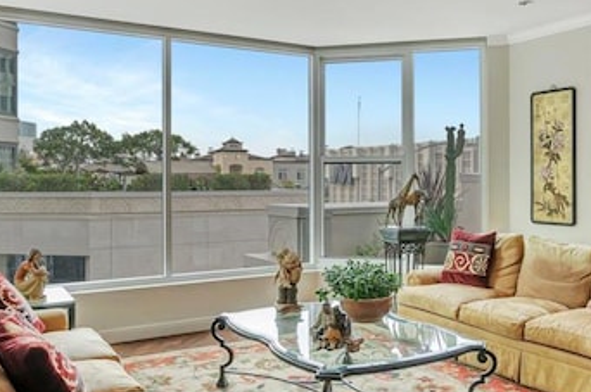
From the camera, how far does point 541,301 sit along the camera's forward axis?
428cm

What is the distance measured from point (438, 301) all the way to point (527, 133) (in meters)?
1.88

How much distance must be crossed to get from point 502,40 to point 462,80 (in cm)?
52

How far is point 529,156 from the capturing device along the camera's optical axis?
538 centimetres

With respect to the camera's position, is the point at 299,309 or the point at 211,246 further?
the point at 211,246

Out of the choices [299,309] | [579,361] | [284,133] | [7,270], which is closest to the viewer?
[579,361]

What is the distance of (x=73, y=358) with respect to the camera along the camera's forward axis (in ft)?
10.5

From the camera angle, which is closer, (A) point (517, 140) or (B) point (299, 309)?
(B) point (299, 309)

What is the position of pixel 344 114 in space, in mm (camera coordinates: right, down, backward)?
(501, -812, -6298)

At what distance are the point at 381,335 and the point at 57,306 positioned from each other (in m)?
2.12

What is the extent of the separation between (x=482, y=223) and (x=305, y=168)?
1819 millimetres

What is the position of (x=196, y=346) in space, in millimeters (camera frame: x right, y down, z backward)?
(-784, 1203, -5149)

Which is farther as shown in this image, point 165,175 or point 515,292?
point 165,175

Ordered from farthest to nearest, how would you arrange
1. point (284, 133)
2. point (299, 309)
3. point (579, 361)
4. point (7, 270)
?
point (284, 133) > point (7, 270) > point (299, 309) > point (579, 361)

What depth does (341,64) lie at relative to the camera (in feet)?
20.7

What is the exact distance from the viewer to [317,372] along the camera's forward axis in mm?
2922

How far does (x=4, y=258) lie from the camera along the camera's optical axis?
5.10 meters

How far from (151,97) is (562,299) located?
376cm

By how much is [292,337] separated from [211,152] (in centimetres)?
279

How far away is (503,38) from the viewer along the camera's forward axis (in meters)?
5.59

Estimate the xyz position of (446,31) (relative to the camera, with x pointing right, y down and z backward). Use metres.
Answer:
(1.35, -1.46, -5.53)

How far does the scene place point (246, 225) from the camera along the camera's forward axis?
20.0 feet

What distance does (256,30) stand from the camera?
557 cm
